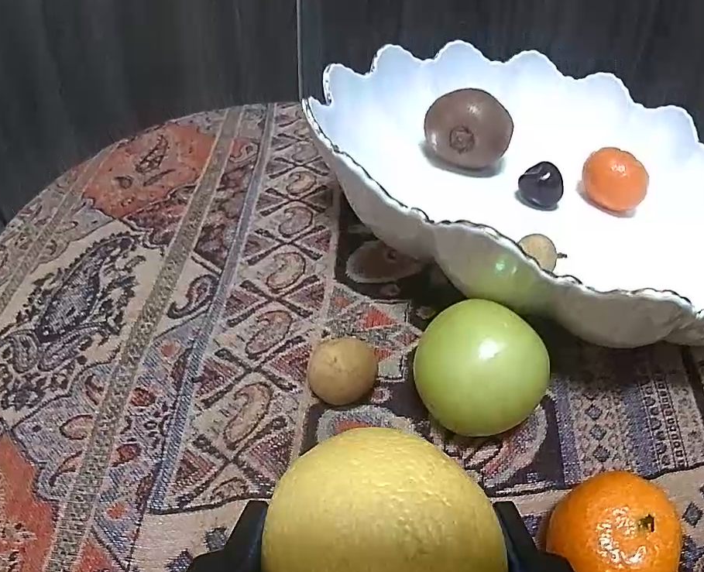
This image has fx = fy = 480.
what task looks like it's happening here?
moving fruit, maybe into or out of a bowl

How far is the spot at (x=273, y=306) from the cloth near (x=269, y=393)? [inches]
Somewhere around 2.0 inches.

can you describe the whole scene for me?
a round-edged table is covered with a paisley patterned cloth, with a dark backdrop behind it. a white bowl with a wavy rim holds a brown fruit, a small dark one, a small orange one and a little tan one. in front of it are a green fruit, a small tan one, an orange one and a big yellow one between the dark gripper fingers.

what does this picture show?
a gripper's view of a patterned tablecloth with several round fruits on it and a white scalloped bowl holding a few more.

